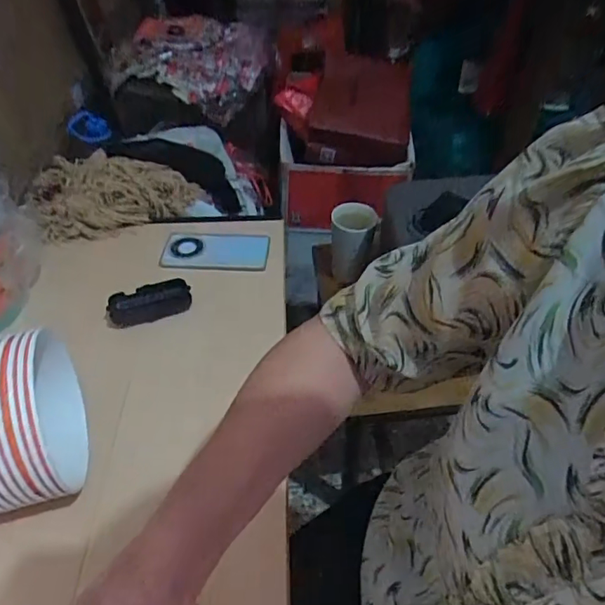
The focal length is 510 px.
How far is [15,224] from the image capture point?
66.8cm

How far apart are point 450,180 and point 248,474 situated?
2.548ft

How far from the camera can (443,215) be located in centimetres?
80.1

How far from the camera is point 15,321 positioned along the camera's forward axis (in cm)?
69.0

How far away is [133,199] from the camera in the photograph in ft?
2.784

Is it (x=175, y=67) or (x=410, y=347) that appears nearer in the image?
(x=410, y=347)

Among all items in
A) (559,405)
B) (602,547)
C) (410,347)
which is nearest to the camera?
(602,547)

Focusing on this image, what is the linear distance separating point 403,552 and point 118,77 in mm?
1350

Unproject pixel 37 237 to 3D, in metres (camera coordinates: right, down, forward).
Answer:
(-0.399, -0.098, 0.763)

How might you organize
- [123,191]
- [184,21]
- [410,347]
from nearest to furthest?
[410,347] → [123,191] → [184,21]

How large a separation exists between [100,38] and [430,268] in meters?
1.257

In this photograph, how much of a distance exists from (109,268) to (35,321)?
130 millimetres

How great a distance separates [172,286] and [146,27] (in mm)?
947

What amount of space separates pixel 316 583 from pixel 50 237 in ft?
2.054

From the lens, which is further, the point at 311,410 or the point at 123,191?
the point at 123,191

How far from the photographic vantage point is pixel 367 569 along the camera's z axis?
464 mm

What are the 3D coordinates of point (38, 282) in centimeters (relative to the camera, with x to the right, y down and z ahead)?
(-38.4, -2.9, 74.0)

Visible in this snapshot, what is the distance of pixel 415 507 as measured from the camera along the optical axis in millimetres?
476

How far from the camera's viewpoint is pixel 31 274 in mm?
727

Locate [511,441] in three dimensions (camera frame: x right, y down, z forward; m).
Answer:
(0.121, 0.080, 0.294)

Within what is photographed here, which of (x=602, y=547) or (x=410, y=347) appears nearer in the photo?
(x=602, y=547)

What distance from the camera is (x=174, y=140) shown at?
1255mm

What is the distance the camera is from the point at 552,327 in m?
0.276
